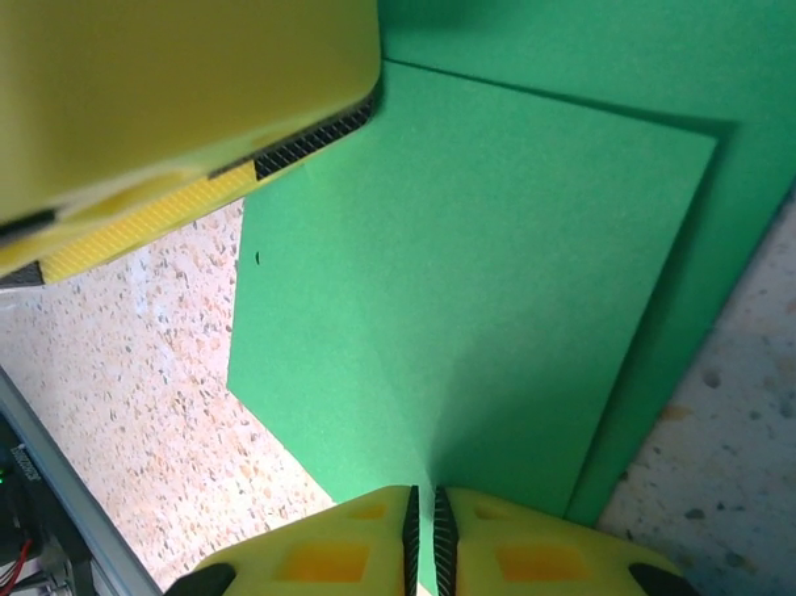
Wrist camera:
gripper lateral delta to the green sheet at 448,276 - Right 0.3 centimeters
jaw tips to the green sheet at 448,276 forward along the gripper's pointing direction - 0.8 centimeters
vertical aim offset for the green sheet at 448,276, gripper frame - Up 4.2 centimeters
